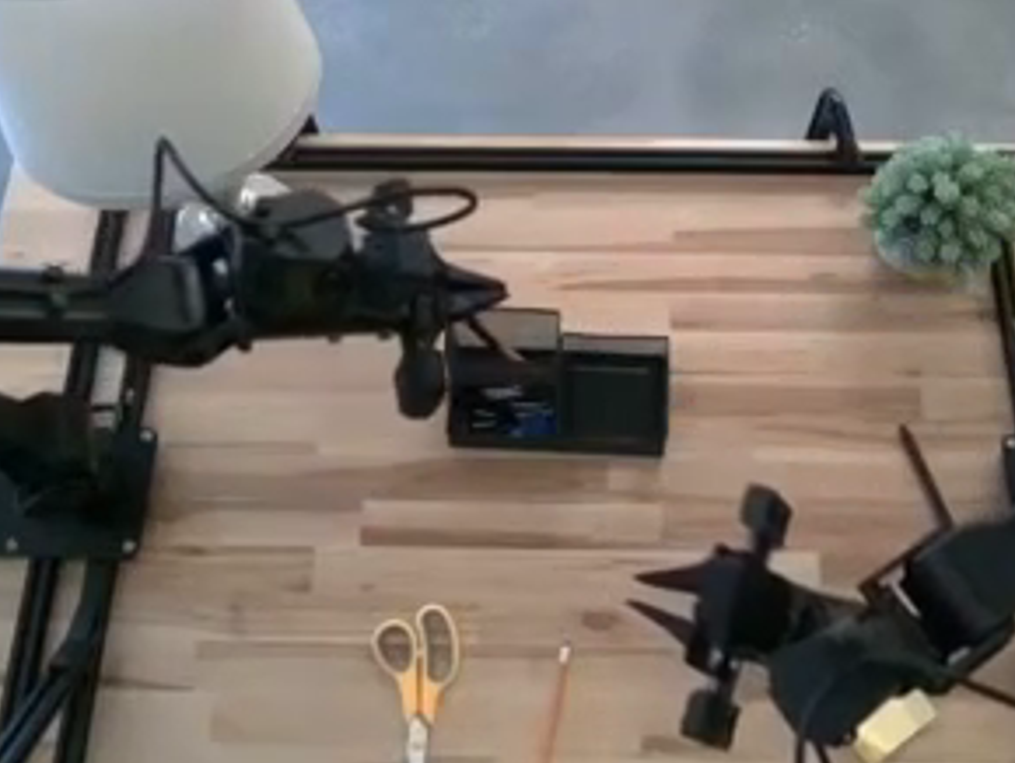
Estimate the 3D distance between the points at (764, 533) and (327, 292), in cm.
36.5
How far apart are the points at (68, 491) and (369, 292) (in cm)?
32.1
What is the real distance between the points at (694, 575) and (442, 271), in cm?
30.6
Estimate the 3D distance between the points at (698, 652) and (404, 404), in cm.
28.6
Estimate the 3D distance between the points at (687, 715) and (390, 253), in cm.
38.3
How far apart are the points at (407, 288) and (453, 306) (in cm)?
6.7
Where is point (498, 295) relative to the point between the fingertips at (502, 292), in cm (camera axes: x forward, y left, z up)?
-1.1, 0.2, -0.3
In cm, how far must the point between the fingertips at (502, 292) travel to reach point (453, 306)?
5.7
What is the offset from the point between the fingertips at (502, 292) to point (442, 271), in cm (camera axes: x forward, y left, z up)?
-3.7, 4.6, 1.5
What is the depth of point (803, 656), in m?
0.656
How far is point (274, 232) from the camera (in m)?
0.758
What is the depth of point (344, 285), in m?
0.842
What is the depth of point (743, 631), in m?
0.710
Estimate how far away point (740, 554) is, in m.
0.784
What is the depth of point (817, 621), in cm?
73.3
